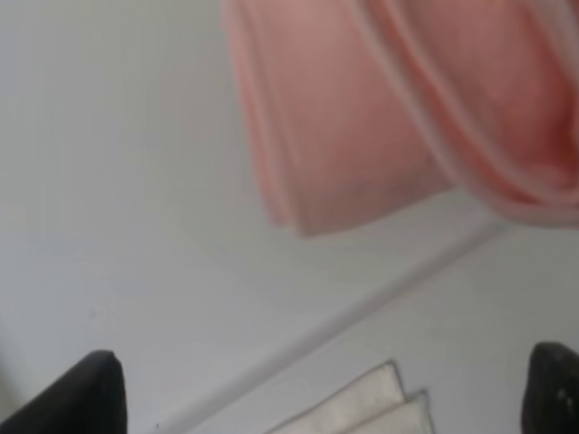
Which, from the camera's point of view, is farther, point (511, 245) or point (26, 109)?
point (511, 245)

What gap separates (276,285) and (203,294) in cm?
3.6

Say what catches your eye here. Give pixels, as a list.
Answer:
- towel (428, 99)

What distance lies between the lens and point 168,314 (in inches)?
10.97

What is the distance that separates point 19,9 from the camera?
0.828 ft

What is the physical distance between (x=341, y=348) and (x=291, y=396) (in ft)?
0.11

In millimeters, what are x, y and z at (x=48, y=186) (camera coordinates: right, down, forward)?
(-97, -12, 259)

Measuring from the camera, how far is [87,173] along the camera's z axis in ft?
0.87

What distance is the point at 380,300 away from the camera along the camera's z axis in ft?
1.06

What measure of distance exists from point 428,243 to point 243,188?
0.342 ft

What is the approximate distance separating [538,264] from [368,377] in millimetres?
120

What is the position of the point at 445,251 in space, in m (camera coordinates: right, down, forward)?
(0.082, 0.018, 0.333)

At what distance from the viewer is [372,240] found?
320 millimetres

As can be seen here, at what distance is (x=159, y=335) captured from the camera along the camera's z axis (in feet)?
0.91

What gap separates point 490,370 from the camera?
348mm

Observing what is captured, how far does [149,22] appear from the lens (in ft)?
0.90
